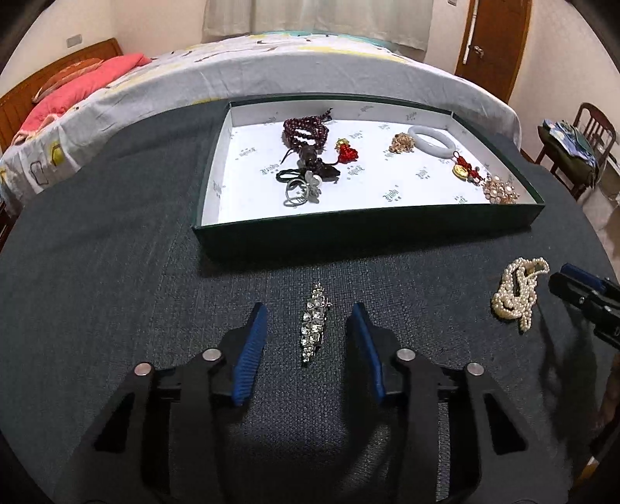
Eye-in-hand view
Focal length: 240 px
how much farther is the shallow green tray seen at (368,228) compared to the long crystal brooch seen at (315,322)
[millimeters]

20

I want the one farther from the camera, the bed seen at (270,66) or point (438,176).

bed seen at (270,66)

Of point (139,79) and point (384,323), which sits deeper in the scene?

point (139,79)

